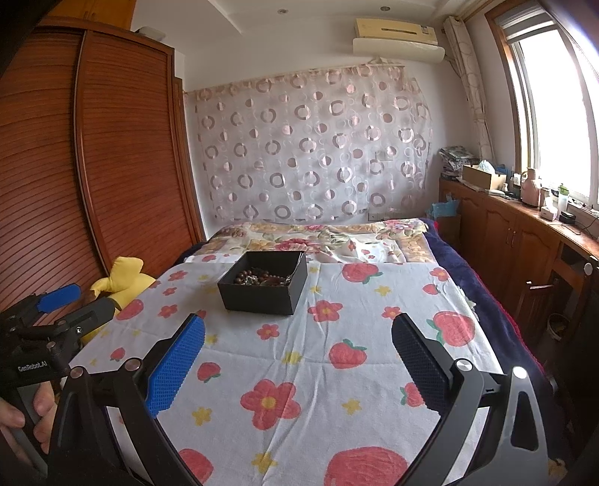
far object the spot at (453,275) vs the spot at (275,142): spot at (275,142)
depth at the spot at (182,268) (meters): 0.6
the spot at (331,63) → the spot at (283,190) length (meters): 1.4
depth of the spot at (277,299) (meters): 0.4
